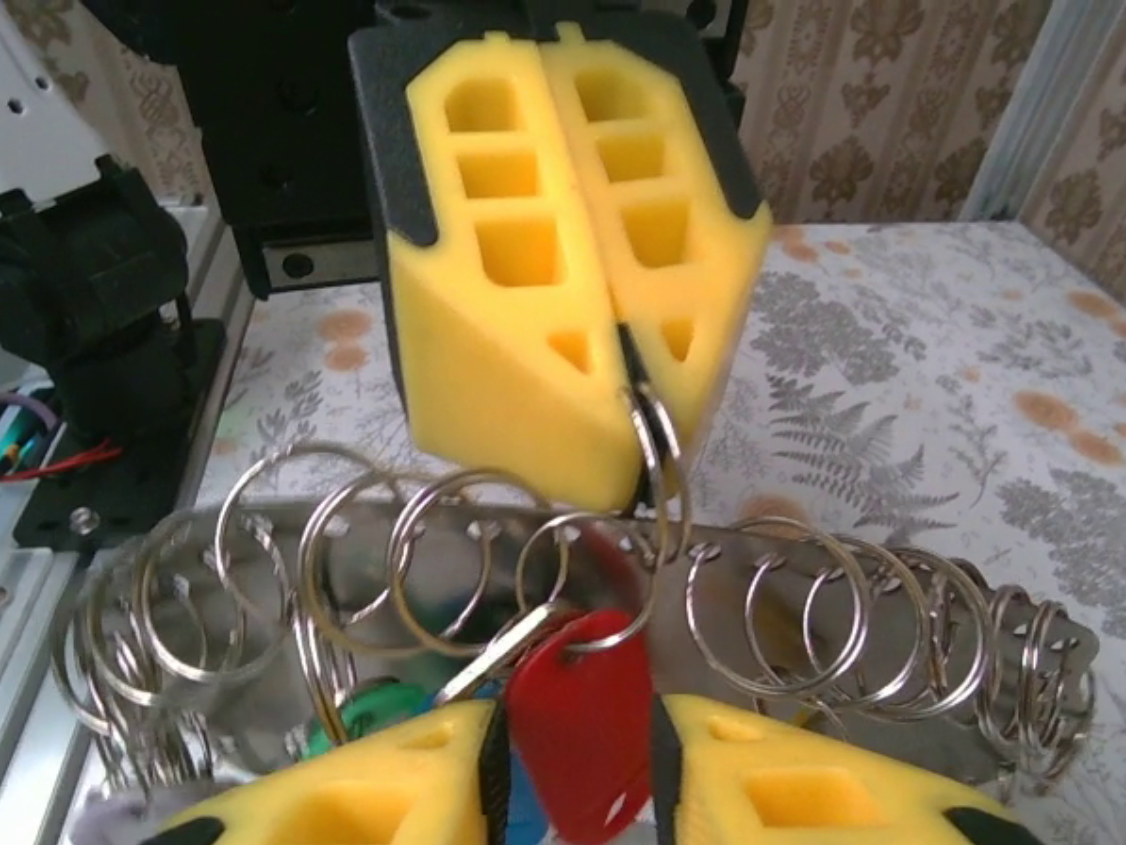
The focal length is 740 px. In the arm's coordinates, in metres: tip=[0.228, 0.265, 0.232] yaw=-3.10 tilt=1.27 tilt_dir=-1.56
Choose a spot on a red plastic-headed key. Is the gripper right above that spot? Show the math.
Red plastic-headed key: at (574, 776)
Spot straight below the gripper: (569, 796)
Gap right in the image ≈ 0.000 m
Gap up in the image ≈ 0.003 m
Image right, in the arm's axes = (cos(yaw), sin(yaw)) = (cos(-3.10), sin(-3.10)) = (-0.999, -0.042)
Image up, in the arm's axes = (-sin(yaw), cos(yaw)) = (0.042, -0.999)
Move = gap right × image right + gap up × image up = 0.000 × (-0.999, -0.042) + 0.003 × (0.042, -0.999) = (0.000, -0.003) m
Target = tip + move = (0.228, 0.265) + (0.000, -0.003) = (0.228, 0.262) m
Length of the move = √(0.000² + (-0.003)²) = 0.003 m
Lined up (within 0.02 m)? 0.003 < 0.02, so yes
